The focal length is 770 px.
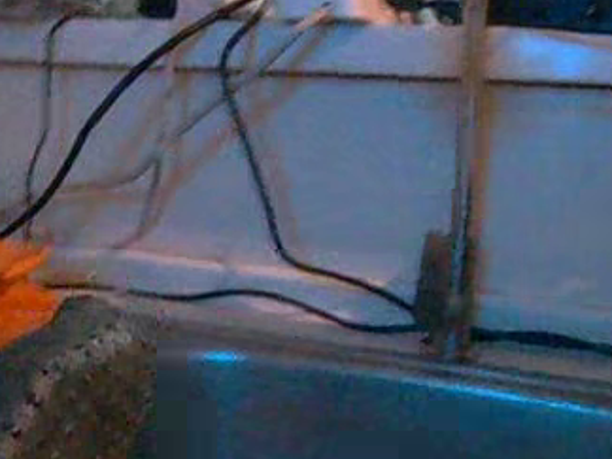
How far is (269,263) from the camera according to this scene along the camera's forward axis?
63.5 cm

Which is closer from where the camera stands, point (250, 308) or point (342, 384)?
point (342, 384)

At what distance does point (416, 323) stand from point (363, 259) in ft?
0.306

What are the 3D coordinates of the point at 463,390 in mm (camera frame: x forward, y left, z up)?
(494, -105, -108)

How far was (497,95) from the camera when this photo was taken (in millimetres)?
542

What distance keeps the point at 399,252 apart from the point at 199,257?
0.179 m

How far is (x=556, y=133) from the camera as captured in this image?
0.536m

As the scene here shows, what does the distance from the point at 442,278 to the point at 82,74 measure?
14.12 inches

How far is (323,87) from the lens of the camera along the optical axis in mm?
586

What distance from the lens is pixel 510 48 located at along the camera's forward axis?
51.7cm

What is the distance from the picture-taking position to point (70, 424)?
2.88 inches

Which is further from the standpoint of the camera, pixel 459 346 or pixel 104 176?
pixel 104 176

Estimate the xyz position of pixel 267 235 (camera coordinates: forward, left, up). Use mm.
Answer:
(630, 33, -7)

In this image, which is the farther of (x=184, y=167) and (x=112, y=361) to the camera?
(x=184, y=167)

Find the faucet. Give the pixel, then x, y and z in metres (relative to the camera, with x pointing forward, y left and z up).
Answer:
[473, 110], at (0.512, -0.113, 0.079)

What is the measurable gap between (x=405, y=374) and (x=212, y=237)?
21.9 centimetres

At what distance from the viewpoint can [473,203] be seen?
1.737 ft

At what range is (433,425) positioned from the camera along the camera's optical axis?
0.502 m
